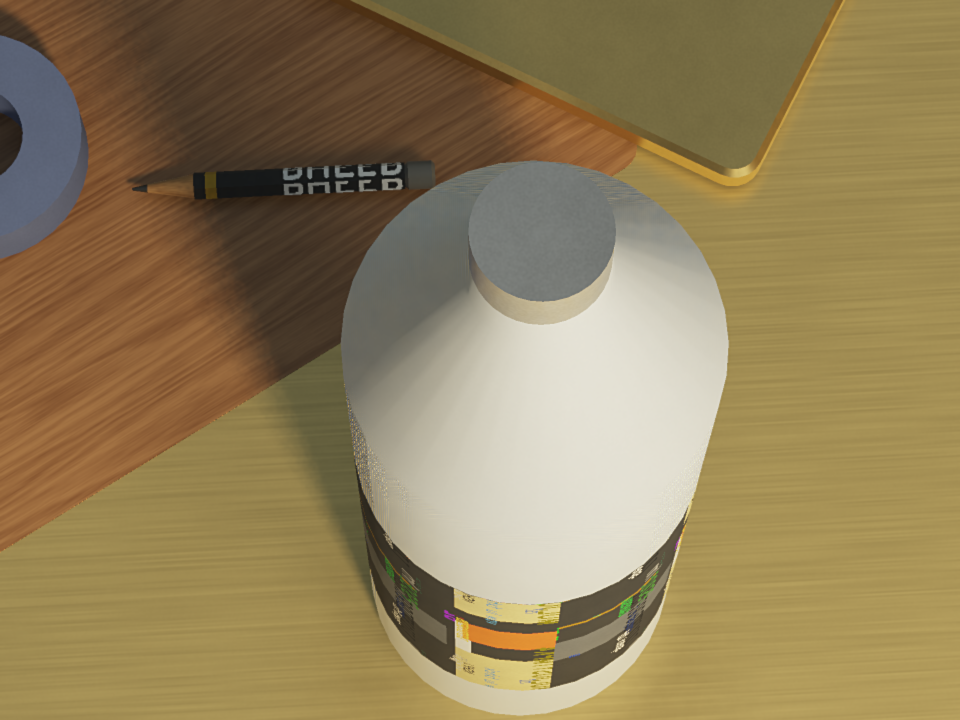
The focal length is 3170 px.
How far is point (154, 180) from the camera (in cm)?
97.5
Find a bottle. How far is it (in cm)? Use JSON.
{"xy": [529, 426], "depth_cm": 68.2}
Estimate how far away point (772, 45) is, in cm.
97.6
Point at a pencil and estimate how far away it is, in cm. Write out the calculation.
Pixel: (298, 181)
Edge pixels: (132, 190), (434, 174)
Size in pixels = √((434 − 132)² + (190 − 174)²) = 302 px
True size ≈ 9.2 cm
Distance = focal length × true size ÷ size in pixels = 3170 × 9.2 ÷ 302 = 96.6 cm
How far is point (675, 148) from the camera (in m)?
0.968
